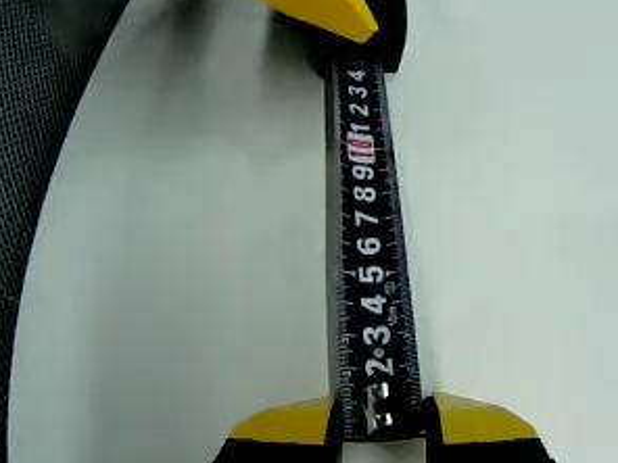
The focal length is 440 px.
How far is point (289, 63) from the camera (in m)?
0.205
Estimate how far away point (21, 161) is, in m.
0.185
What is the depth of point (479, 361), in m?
0.132
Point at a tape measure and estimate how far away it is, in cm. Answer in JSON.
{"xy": [378, 386], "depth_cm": 11.5}
